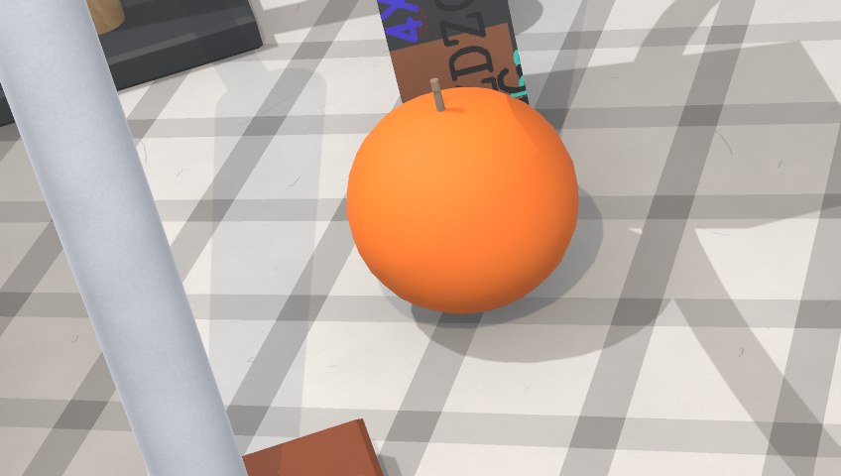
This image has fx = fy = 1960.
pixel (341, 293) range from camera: 63 centimeters
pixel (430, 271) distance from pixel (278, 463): 7 centimeters
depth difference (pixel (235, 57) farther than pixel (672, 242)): 17 centimeters
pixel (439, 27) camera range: 61 centimeters
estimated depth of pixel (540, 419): 56 centimeters
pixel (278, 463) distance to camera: 54 centimeters
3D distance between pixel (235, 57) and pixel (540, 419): 28 centimeters
